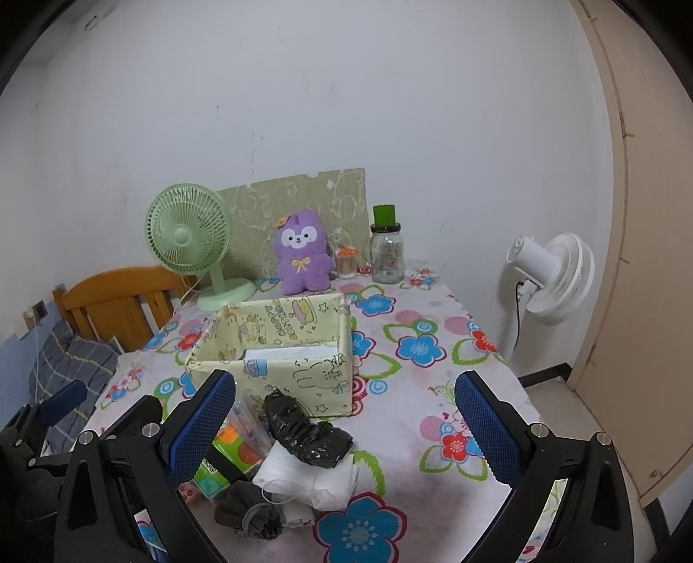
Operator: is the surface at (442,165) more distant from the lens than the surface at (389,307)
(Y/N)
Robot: Y
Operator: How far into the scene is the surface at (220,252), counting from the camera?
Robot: Around 553 millimeters.
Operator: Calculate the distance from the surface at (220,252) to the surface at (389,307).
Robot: My estimate is 391 millimeters.
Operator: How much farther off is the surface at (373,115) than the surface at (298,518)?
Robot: Around 413 millimeters, I think.
